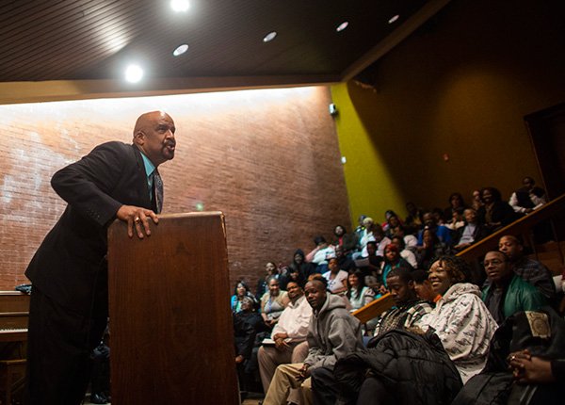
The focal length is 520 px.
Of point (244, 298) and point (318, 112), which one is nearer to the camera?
point (244, 298)

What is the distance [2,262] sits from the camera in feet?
20.5

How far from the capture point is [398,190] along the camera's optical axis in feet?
35.7

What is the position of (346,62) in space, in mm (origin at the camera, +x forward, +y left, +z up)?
(10039, -1226, 2698)

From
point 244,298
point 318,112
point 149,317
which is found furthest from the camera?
point 318,112

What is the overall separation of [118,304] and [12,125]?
20.4ft

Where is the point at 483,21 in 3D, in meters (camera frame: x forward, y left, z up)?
(9.49, -3.67, 3.31)

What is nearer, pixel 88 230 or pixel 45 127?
pixel 88 230

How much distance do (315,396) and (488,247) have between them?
291 cm

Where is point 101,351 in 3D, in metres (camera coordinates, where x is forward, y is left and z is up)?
(5.65, 1.97, -1.62)

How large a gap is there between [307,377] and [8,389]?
2528 millimetres

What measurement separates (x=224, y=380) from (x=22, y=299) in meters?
4.82

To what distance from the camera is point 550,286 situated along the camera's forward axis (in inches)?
148

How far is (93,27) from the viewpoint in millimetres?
5484

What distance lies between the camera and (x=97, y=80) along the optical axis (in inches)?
261

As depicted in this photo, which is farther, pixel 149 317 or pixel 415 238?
pixel 415 238

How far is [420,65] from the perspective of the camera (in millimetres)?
10516

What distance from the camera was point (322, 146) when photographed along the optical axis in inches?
457

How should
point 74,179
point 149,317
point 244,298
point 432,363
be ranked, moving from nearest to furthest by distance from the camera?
point 149,317 < point 74,179 < point 432,363 < point 244,298

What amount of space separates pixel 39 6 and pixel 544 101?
7690 millimetres

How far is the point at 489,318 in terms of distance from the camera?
9.57 ft

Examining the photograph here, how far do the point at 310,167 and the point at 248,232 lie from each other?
2.54 m

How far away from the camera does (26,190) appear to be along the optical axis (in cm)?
670
